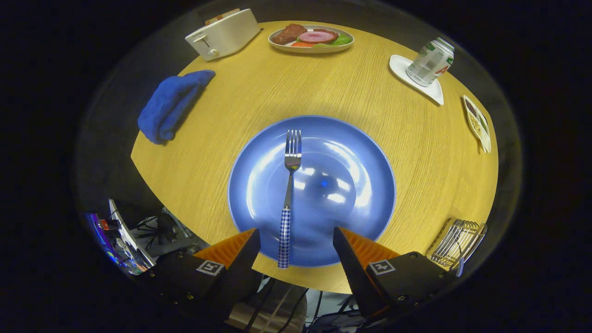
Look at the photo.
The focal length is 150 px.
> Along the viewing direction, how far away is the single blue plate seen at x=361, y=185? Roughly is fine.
About 18 cm.
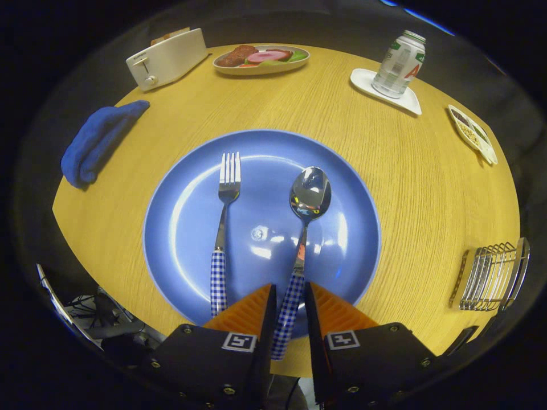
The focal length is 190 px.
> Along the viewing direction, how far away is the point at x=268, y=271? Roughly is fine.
About 15 cm.
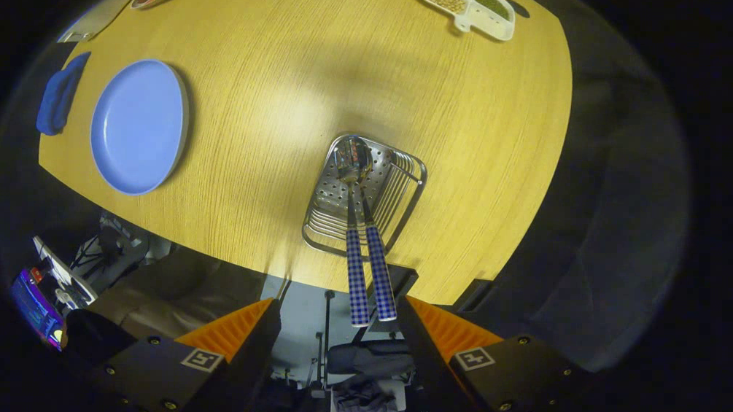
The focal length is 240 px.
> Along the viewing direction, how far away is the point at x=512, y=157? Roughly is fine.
About 29 cm.
